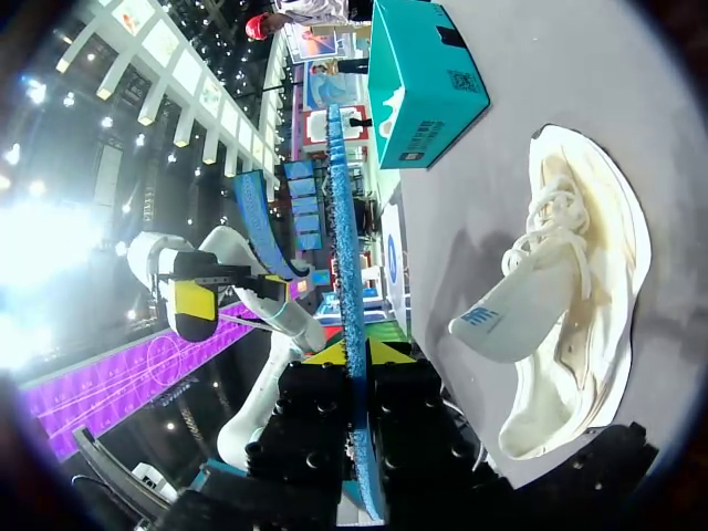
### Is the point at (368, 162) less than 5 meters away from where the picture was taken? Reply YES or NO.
NO

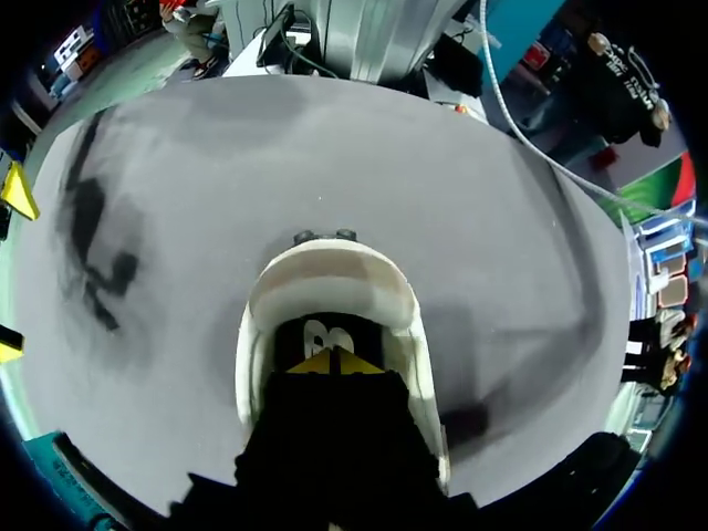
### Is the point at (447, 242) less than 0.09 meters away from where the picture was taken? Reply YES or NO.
NO

